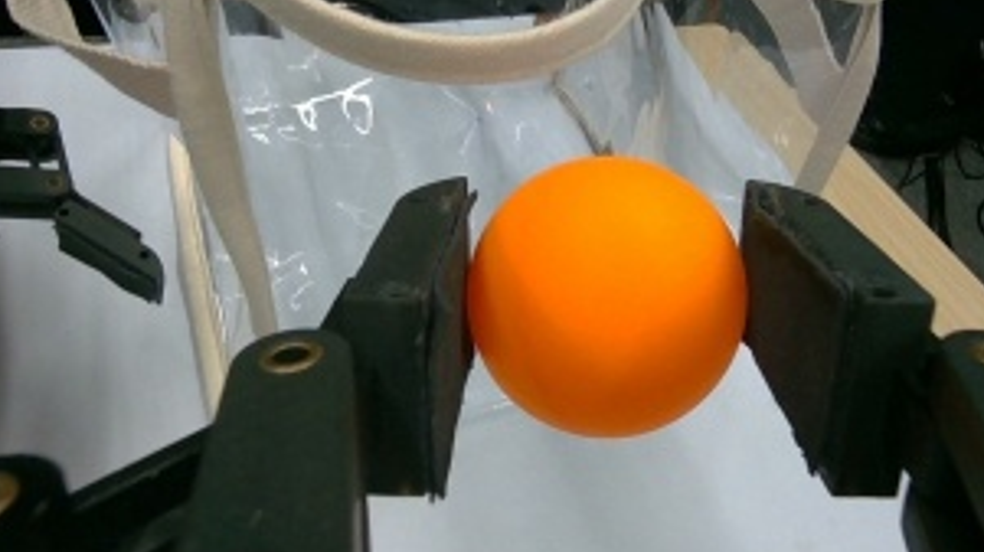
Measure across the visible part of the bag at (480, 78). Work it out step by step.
Actual size ≈ 21.4 cm
Endpoints: (109, 78), (871, 78)
Size in the image = 871 − 109 = 762 px
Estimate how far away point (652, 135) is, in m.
0.444
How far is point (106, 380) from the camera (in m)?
0.277
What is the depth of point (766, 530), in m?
0.290
